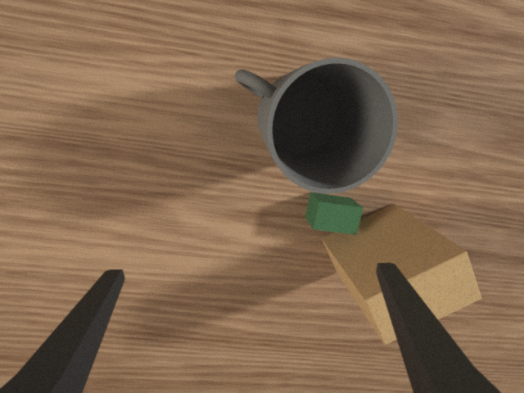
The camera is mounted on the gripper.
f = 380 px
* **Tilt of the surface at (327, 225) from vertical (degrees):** 90
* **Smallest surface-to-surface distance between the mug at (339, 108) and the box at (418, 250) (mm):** 87
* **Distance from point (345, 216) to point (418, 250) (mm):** 79
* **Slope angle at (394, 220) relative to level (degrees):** 90
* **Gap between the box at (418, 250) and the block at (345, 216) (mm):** 4
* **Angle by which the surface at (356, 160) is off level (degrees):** 87
